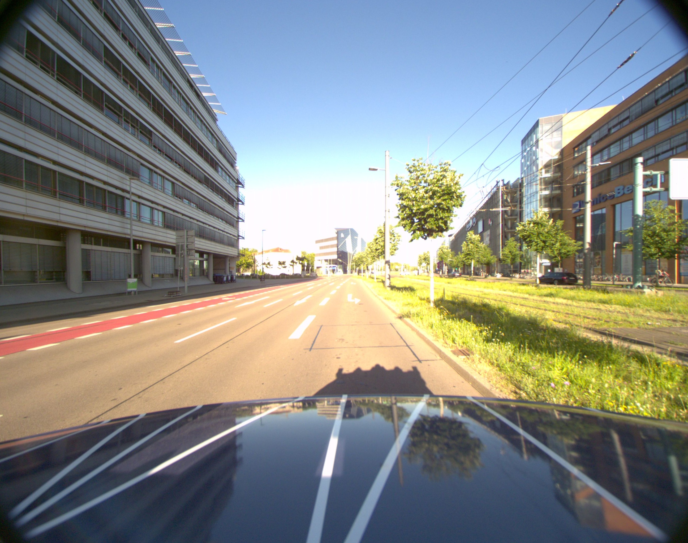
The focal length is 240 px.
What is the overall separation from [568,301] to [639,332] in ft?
25.9

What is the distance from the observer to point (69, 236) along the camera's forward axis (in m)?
14.5

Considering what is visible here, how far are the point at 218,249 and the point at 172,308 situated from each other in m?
22.7

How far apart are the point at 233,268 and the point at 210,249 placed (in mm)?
14473

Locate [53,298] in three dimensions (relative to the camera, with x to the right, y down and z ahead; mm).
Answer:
(-16156, 1363, 13383)

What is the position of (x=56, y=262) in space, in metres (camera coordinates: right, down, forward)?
(-16.96, -0.69, 14.20)

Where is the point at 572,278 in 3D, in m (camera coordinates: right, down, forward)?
(24.16, 0.45, 25.67)

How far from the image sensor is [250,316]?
31.5 ft

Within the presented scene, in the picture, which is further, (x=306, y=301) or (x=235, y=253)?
(x=235, y=253)

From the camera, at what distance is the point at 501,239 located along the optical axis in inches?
2450

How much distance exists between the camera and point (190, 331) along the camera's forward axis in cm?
750

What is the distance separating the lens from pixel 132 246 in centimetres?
1795

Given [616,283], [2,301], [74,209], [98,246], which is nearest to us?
[2,301]

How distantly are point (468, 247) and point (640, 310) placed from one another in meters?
22.0

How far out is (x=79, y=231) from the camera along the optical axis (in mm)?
14762

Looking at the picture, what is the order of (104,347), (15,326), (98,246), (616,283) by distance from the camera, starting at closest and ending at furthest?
(104,347) < (15,326) < (98,246) < (616,283)

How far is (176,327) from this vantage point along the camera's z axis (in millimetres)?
8037

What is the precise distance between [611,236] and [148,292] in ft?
181

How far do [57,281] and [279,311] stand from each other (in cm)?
1468

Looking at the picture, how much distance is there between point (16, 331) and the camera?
8.27 meters

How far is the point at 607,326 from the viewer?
7.66 metres

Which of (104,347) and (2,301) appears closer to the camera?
(104,347)

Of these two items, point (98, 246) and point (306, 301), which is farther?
point (98, 246)
